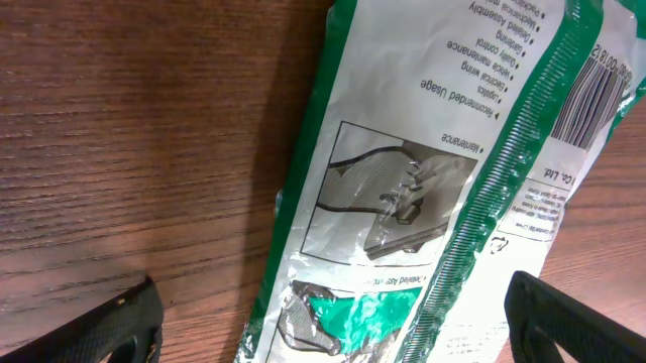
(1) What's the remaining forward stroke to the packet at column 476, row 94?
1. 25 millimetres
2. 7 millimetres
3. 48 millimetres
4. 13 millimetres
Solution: 1.
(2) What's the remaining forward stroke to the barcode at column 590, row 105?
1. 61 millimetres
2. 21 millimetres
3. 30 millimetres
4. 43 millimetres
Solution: 4.
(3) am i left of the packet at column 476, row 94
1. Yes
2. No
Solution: 1.
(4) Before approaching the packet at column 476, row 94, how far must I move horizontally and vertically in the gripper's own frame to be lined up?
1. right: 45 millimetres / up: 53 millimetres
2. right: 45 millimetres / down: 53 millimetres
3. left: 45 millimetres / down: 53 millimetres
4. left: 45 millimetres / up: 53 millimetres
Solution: 1.
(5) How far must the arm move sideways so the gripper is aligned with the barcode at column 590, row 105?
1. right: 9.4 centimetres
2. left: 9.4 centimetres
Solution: 1.
